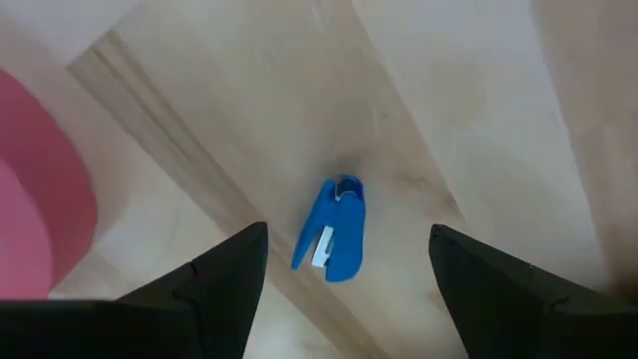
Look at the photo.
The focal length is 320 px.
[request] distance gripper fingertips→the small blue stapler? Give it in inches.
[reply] Roughly 0.4 in.
